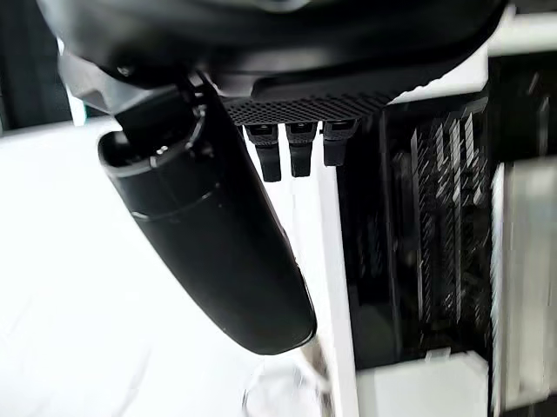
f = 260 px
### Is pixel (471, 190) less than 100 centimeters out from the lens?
Yes.

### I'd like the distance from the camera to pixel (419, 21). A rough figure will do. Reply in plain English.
4 centimeters.

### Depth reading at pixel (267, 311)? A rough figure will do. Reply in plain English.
8 centimeters, roughly.

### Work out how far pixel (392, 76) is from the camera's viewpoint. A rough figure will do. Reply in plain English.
It's roughly 5 centimeters from the lens.

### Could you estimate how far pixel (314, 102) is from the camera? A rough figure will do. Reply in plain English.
Close to 7 centimeters.

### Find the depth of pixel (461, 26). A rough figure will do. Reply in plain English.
5 centimeters or so.

